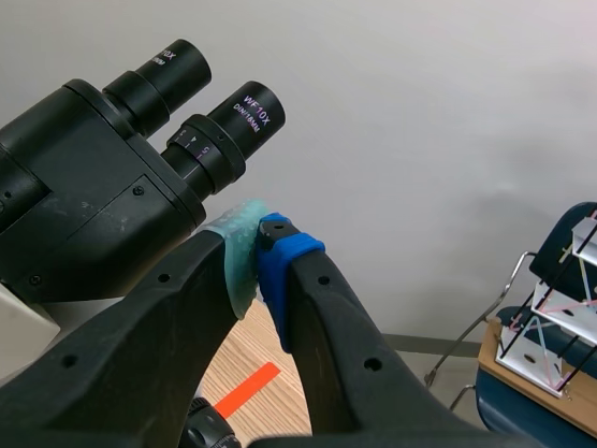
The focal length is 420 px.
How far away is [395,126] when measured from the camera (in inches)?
42.18

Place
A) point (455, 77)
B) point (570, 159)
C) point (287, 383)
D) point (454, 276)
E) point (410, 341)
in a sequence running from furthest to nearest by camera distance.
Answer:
point (410, 341) > point (454, 276) > point (570, 159) > point (455, 77) > point (287, 383)

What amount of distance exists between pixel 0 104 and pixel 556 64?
1.324 metres

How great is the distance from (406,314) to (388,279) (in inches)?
6.81

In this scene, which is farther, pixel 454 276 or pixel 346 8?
pixel 454 276

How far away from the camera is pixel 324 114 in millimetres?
1036

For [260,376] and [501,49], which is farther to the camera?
[501,49]

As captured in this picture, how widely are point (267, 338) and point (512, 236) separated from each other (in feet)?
3.381

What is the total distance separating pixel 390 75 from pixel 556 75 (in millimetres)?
418

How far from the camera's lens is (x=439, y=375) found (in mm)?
1530

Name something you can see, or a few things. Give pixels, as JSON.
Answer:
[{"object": "eyepieces", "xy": [228, 127]}]

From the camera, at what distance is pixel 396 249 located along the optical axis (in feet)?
4.360

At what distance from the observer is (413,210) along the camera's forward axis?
123.9 centimetres

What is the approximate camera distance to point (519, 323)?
1110 mm

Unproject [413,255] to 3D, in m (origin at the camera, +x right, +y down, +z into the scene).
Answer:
(0.367, 0.099, 1.339)

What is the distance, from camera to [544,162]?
1.158 metres

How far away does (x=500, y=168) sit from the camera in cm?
116.2

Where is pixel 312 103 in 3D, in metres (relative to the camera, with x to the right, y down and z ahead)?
(0.035, -0.292, 1.017)
